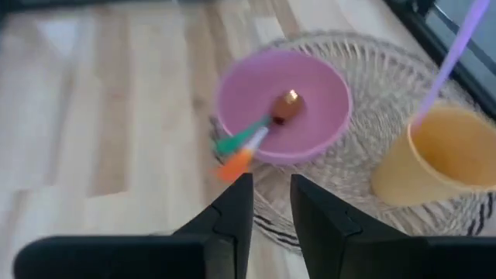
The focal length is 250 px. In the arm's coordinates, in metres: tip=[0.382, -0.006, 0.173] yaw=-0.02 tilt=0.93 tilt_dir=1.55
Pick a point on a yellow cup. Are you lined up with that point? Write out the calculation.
Yellow cup: pixel (438, 163)
Spot straight below the gripper: (258, 251)
Error right in the picture ≈ 0.185 m
Error up in the picture ≈ 0.077 m
Picture right, in the arm's axes = (cos(yaw), sin(yaw)) = (cos(-0.02), sin(-0.02)) = (1.000, -0.020)
Picture up, in the arm's axes = (-sin(yaw), cos(yaw)) = (0.020, 1.000)
Move = error right × picture right + error up × picture up = 0.185 × (1.000, -0.020) + 0.077 × (0.020, 1.000) = (0.187, 0.073) m
Goal = tip + move = (0.382, -0.006) + (0.187, 0.073) = (0.569, 0.067) m
Distance to move = √(0.187² + 0.073²) = 0.201 m
Lined up (within 0.02 m)? 0.201 ≥ 0.02, so no
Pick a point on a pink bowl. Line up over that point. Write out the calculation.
Pink bowl: pixel (274, 72)
Spot straight below the gripper: (258, 251)
Error right in the picture ≈ 0.022 m
Error up in the picture ≈ 0.210 m
Picture right, in the arm's axes = (cos(yaw), sin(yaw)) = (cos(-0.02), sin(-0.02)) = (1.000, -0.020)
Picture up, in the arm's axes = (-sin(yaw), cos(yaw)) = (0.020, 1.000)
Move = error right × picture right + error up × picture up = 0.022 × (1.000, -0.020) + 0.210 × (0.020, 1.000) = (0.026, 0.210) m
Goal = tip + move = (0.382, -0.006) + (0.026, 0.210) = (0.408, 0.204) m
Distance to move = √(0.026² + 0.210²) = 0.212 m
Lined up before the move (within 0.02 m)? 0.212 ≥ 0.02, so no
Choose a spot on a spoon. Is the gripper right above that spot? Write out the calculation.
Spoon: pixel (288, 104)
Spot straight below the gripper: (258, 251)
Error right in the picture ≈ 0.041 m
Error up in the picture ≈ 0.173 m
Picture right, in the arm's axes = (cos(yaw), sin(yaw)) = (cos(-0.02), sin(-0.02)) = (1.000, -0.020)
Picture up, in the arm's axes = (-sin(yaw), cos(yaw)) = (0.020, 1.000)
Move = error right × picture right + error up × picture up = 0.041 × (1.000, -0.020) + 0.173 × (0.020, 1.000) = (0.044, 0.172) m
Goal = tip + move = (0.382, -0.006) + (0.044, 0.172) = (0.426, 0.166) m
Distance to move = √(0.044² + 0.172²) = 0.178 m
Lined up (within 0.02 m)? 0.178 ≥ 0.02, so no
